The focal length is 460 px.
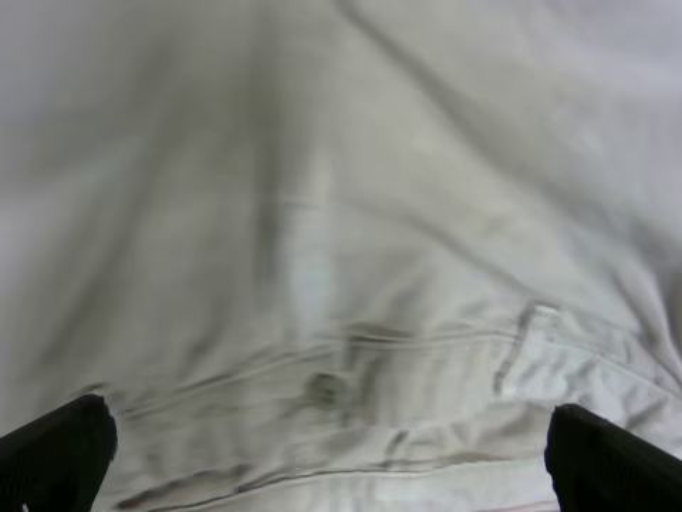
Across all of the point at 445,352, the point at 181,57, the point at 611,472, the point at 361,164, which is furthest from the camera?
the point at 445,352

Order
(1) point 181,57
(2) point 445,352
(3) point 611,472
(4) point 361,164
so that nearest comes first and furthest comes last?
1. (3) point 611,472
2. (1) point 181,57
3. (4) point 361,164
4. (2) point 445,352

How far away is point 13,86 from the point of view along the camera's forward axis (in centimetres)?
15.6

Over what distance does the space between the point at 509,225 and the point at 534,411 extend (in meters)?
0.106

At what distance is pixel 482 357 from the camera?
232 mm

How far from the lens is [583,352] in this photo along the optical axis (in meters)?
0.248

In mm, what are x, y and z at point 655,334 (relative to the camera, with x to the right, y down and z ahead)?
(175, 44, 259)

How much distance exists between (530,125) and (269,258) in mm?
131

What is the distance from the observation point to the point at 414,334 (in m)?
0.219

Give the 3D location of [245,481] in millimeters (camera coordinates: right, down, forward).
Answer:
(-45, 105, 213)

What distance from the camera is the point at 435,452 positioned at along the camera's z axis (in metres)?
0.238

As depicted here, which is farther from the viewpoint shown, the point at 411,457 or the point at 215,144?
the point at 411,457

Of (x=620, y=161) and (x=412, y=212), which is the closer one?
(x=412, y=212)

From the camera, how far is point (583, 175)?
0.223m

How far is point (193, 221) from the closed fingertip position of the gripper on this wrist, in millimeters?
113

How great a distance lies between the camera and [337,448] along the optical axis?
0.222 metres

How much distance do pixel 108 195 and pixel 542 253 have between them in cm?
19.5

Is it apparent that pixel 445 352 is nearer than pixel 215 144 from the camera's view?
No

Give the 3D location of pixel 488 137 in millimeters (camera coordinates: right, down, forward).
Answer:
(65, -53, 206)

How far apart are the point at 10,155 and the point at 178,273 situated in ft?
0.235

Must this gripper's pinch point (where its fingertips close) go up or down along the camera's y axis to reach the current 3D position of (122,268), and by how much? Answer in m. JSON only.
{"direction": "up", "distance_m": 0.029}

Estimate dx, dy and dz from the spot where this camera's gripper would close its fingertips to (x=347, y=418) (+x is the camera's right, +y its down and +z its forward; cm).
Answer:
(0.6, 4.4, 12.5)

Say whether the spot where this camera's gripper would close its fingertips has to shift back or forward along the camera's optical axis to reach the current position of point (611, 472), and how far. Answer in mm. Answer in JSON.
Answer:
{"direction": "back", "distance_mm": 19}

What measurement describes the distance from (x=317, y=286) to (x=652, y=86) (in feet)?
0.610

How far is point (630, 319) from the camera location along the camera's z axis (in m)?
0.251

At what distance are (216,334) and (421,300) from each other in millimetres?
93

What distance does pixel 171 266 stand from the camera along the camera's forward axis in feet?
0.601
